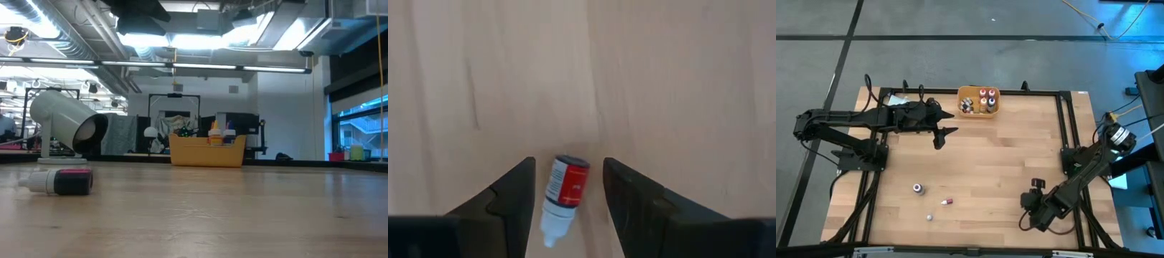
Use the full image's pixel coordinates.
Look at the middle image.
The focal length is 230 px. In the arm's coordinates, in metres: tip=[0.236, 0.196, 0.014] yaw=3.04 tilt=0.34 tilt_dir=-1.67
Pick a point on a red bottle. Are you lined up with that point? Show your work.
Red bottle: at (566, 188)
Going straight down, the gripper lands at: (573, 166)
Offset right in the image ≈ -0.003 m
Offset up in the image ≈ -0.010 m
Image right, in the arm's axes = (cos(yaw), sin(yaw)) = (cos(3.04), sin(3.04)) = (-0.995, 0.101)
Image up, in the arm's axes = (-sin(yaw), cos(yaw)) = (-0.101, -0.995)
Move = offset right × image right + offset up × image up = -0.003 × (-0.995, 0.101) + (-0.010) × (-0.101, -0.995) = (0.004, 0.010) m
Target = tip + move = (0.236, 0.196) + (0.004, 0.010) = (0.240, 0.206) m
Length of the move = √(0.004² + 0.010²) = 0.011 m
Lined up (within 0.02 m)? 0.011 < 0.02, so yes
